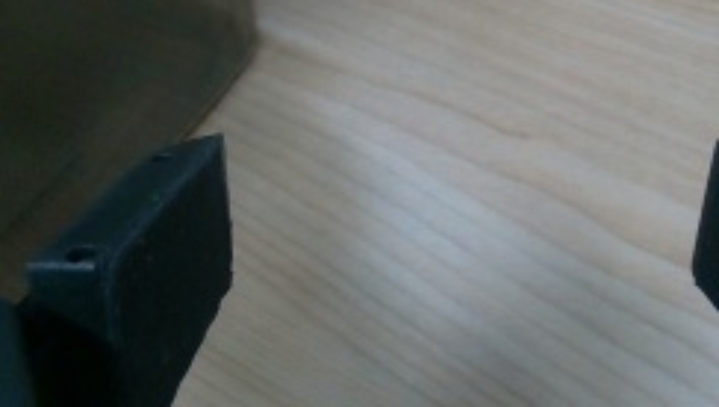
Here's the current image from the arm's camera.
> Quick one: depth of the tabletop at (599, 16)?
0.219 m.
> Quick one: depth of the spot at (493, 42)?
0.217 m.
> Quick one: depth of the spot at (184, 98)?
0.209 m.
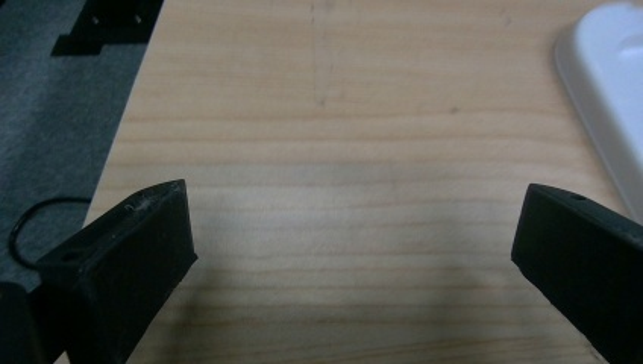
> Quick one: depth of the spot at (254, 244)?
0.108 m.
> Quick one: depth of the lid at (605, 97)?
0.127 m.
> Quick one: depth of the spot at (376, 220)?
0.112 m.
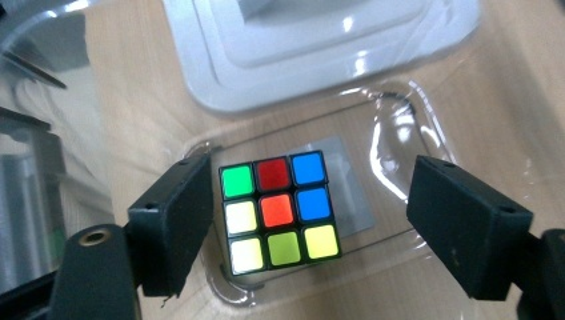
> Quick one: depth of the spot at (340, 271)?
0.198 m.
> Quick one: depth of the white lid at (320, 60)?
0.229 m.
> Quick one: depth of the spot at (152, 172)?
0.214 m.
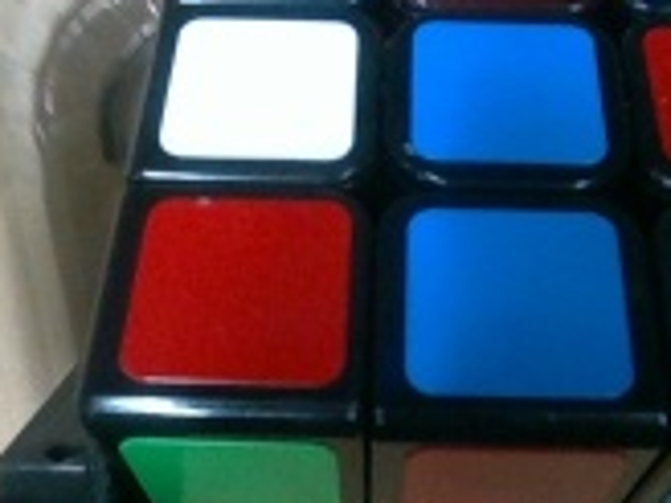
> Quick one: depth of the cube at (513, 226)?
0.072 m.
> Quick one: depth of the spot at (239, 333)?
0.067 m.
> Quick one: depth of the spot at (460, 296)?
0.068 m.
